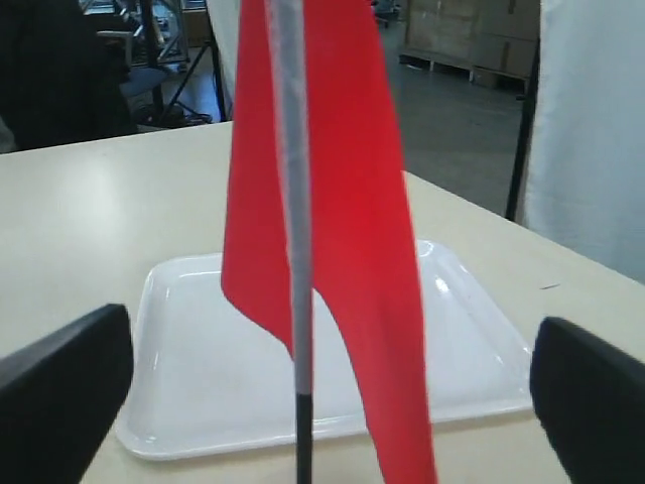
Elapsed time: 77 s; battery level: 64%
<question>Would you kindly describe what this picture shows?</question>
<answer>A piece of red material hangs beside a thin grey strip in front of a white tray on a light-coloured table, with dark gripper fingers at the sides and a room with boxes behind.</answer>
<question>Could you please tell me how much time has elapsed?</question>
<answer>77 s</answer>
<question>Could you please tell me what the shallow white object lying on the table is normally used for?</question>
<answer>Holding or carrying items</answer>
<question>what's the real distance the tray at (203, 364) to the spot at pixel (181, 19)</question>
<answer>167.3 inches</answer>
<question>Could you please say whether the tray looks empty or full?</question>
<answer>The visible part of the tray looks empty.</answer>
